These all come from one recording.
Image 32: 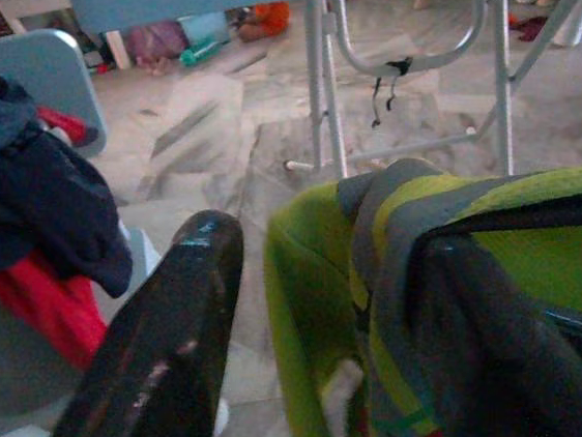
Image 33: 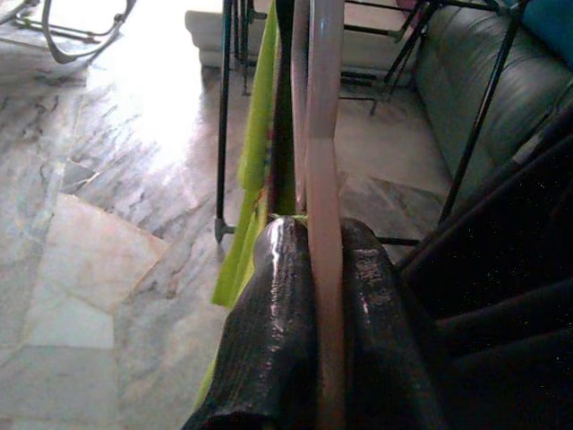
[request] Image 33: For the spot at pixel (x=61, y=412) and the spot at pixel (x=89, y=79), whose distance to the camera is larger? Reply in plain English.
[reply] It would be the spot at pixel (x=89, y=79).
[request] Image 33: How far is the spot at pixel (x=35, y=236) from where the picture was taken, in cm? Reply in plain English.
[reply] It's about 84.9 cm away.
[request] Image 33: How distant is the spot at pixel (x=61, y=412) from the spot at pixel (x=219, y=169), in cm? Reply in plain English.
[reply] I'd say 53.8 cm.
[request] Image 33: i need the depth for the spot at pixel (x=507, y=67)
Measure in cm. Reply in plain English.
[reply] Around 88.3 cm.
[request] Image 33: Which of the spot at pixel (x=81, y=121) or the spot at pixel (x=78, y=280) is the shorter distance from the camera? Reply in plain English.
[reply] The spot at pixel (x=78, y=280) sits closer.
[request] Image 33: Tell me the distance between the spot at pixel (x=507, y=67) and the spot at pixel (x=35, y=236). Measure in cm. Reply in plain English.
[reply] I'd say 120.6 cm.
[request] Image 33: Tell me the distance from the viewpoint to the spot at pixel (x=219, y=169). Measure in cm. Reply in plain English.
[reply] Its depth is about 80.2 cm.
